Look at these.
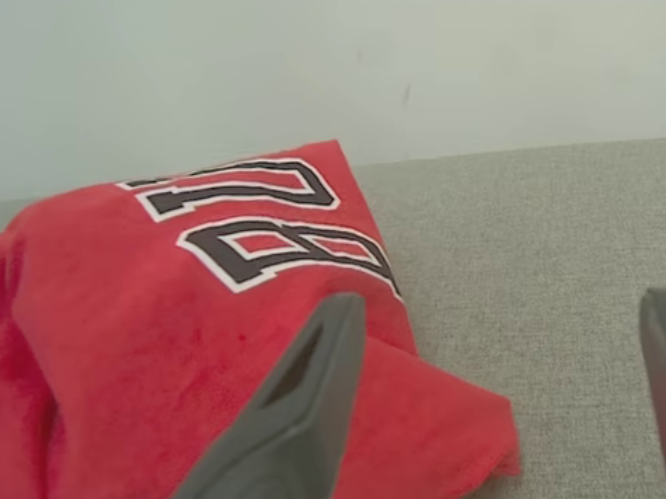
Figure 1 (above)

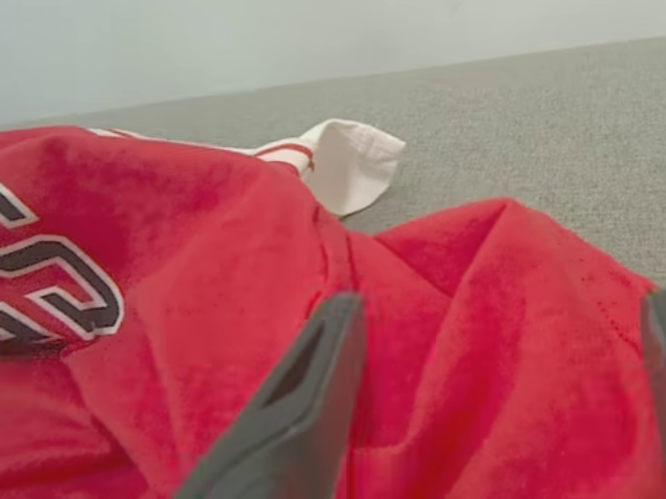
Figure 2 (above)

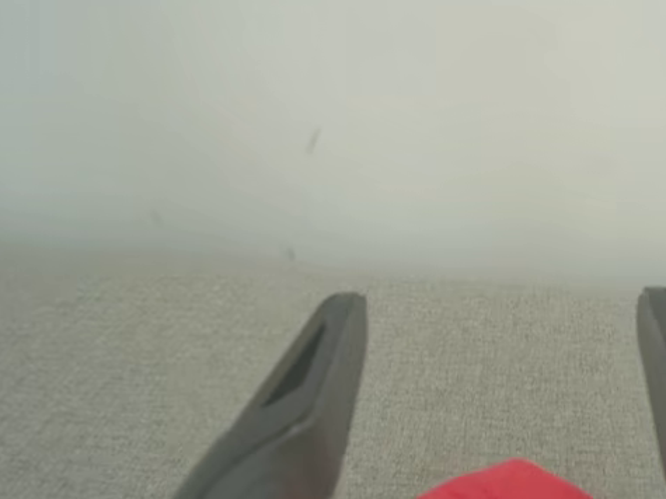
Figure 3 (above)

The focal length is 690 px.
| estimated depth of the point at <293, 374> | 10 cm |
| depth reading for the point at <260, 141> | 47 cm |
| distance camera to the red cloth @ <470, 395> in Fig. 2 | 16 cm |
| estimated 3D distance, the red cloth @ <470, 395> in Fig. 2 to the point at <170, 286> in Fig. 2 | 9 cm |
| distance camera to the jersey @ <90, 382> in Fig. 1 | 18 cm |
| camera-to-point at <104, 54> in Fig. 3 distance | 47 cm |
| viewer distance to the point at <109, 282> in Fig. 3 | 33 cm |
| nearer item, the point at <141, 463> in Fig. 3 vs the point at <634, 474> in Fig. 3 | The point at <634, 474> in Fig. 3 |
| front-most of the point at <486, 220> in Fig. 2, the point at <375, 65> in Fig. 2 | The point at <486, 220> in Fig. 2 |
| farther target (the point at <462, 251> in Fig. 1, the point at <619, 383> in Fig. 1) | The point at <462, 251> in Fig. 1 |
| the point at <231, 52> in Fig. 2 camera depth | 66 cm |
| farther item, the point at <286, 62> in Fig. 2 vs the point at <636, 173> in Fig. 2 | The point at <286, 62> in Fig. 2 |
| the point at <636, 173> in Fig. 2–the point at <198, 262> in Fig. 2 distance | 16 cm |
